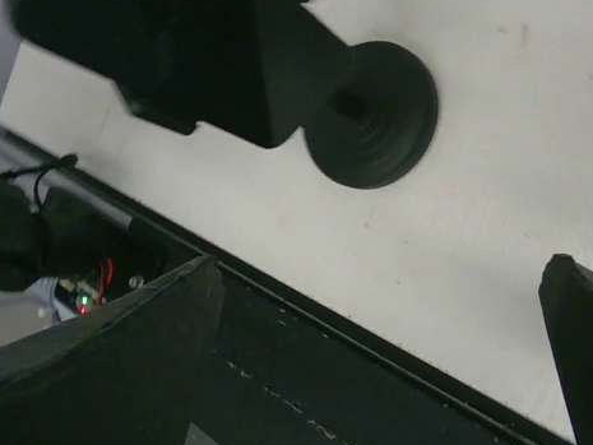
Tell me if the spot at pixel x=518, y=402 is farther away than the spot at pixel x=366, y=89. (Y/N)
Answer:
N
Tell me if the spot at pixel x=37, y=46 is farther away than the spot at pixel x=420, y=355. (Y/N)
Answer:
N
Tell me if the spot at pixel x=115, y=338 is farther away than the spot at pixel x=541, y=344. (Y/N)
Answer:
N
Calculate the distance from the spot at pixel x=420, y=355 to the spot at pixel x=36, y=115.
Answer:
55 cm
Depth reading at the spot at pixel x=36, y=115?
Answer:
70 cm
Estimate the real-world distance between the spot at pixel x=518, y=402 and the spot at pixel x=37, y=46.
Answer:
31 cm
